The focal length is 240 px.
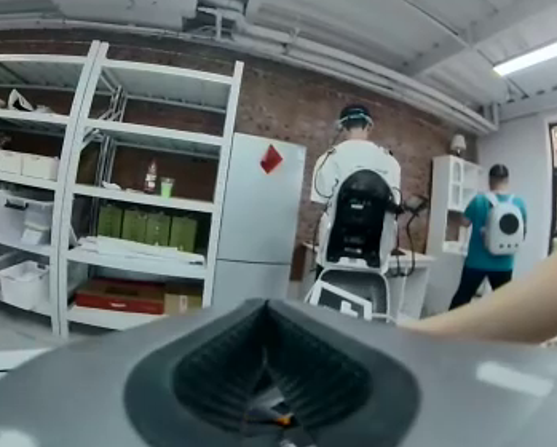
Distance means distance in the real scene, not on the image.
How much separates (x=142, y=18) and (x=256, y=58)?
116.3 centimetres

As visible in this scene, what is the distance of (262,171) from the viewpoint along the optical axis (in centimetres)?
156.0

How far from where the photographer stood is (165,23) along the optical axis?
1550mm

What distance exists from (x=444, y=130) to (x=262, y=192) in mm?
2989

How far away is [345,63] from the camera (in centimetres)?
199.9

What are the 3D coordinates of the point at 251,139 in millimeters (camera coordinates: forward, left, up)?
(1509, 176, 551)

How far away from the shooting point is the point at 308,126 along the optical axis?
2295 millimetres

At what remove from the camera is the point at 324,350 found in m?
0.075

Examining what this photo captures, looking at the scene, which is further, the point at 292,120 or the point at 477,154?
the point at 477,154

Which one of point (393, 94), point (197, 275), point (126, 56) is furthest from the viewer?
point (393, 94)

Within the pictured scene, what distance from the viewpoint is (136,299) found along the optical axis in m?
1.547

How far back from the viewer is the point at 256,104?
6.894 ft

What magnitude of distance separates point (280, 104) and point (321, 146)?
0.598 m

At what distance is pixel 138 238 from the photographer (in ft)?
5.114

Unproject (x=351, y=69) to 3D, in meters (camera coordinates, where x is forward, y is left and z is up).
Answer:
(2.034, -0.759, 1.488)

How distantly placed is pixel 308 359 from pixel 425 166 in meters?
3.411

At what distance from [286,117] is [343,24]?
1113 mm

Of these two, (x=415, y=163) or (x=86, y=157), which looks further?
(x=415, y=163)

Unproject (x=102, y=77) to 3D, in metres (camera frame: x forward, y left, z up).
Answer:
(1.338, 1.342, 1.079)

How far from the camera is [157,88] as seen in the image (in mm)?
1543

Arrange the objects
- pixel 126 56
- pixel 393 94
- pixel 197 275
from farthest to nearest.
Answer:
pixel 393 94 > pixel 126 56 > pixel 197 275

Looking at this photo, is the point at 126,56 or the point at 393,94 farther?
the point at 393,94

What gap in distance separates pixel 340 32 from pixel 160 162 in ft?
7.223
